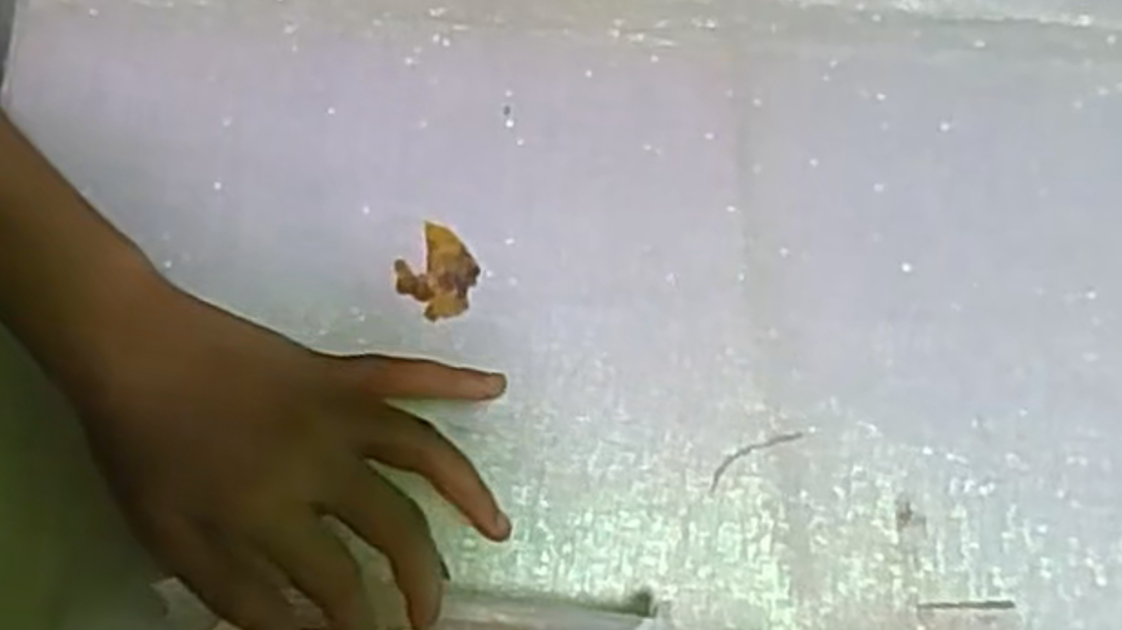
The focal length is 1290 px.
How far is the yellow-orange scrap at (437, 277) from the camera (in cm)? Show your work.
Endpoints: (398, 259), (461, 316)
Real span ≈ 3.5 cm
Span in pixels = √((461 - 398)² + (316 - 259)²) = 85 px
Distance = focal length · real span / span in pixels = 1290 · 3.5 / 85 = 53.1 cm
